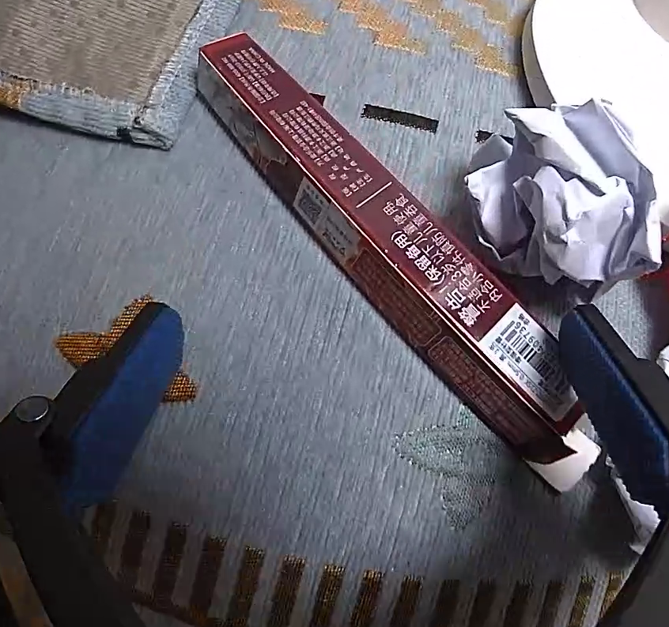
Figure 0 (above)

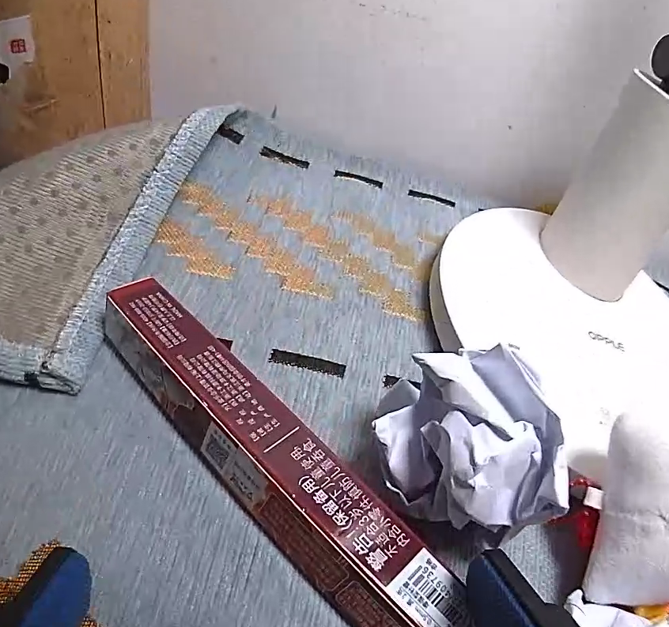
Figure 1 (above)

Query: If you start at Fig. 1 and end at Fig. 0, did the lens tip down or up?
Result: down
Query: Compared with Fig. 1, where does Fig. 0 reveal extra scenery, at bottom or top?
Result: bottom
